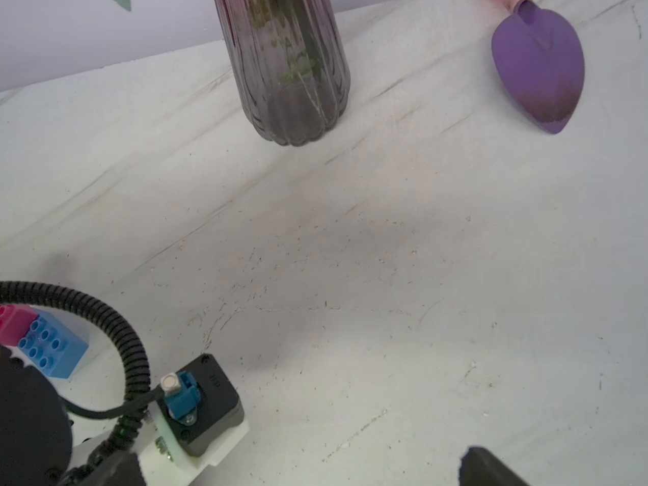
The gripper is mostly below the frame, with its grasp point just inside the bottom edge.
Question: How far would my fingertips travel in a straight line to get to the purple trowel at x=537, y=75? In cm, please.
Answer: About 33.2 centimetres

